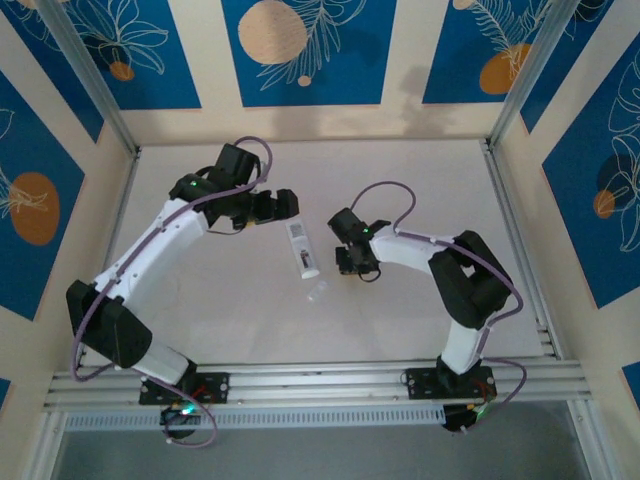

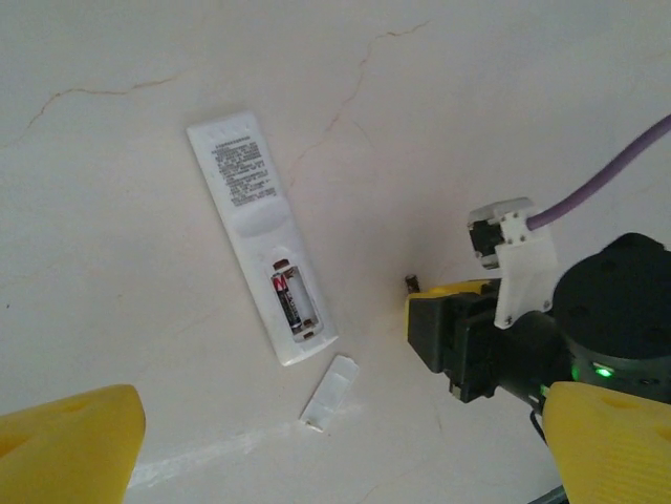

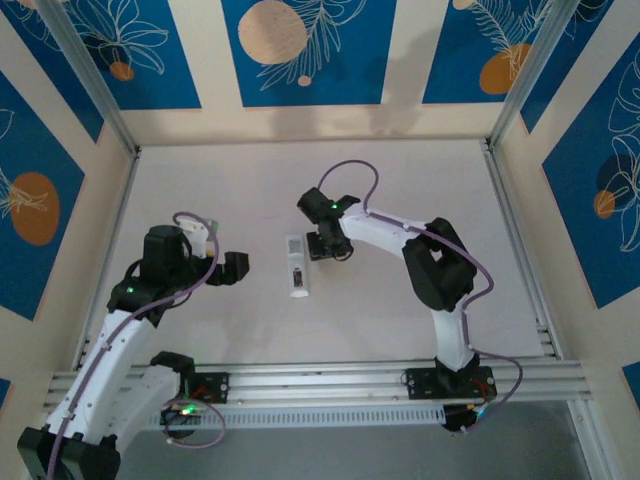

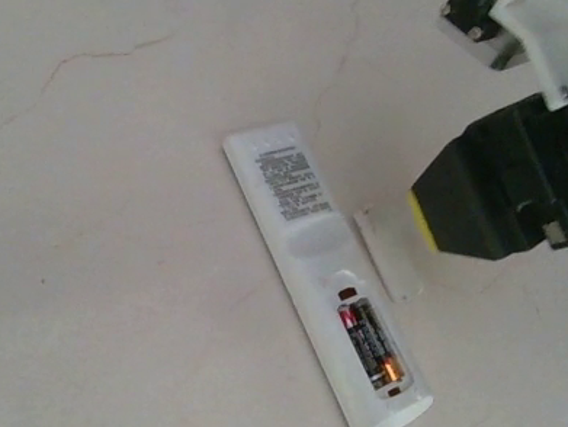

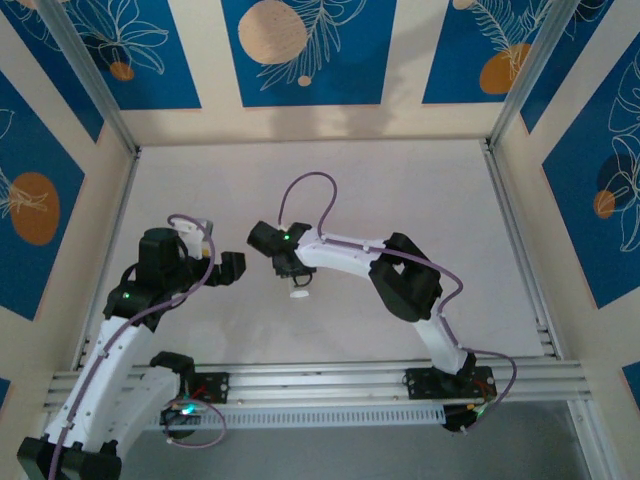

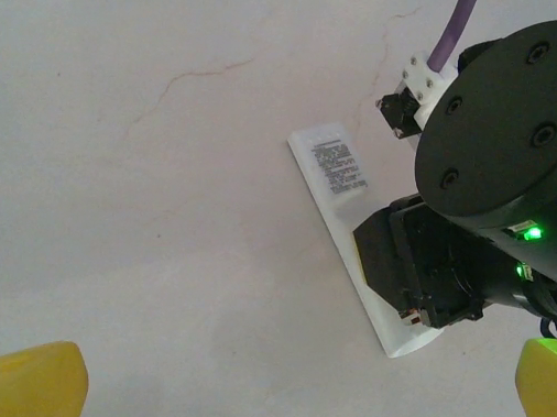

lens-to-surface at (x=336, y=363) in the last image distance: 0.288 metres
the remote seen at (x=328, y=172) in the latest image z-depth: 0.325 metres
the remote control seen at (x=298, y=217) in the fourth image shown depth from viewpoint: 0.314 metres
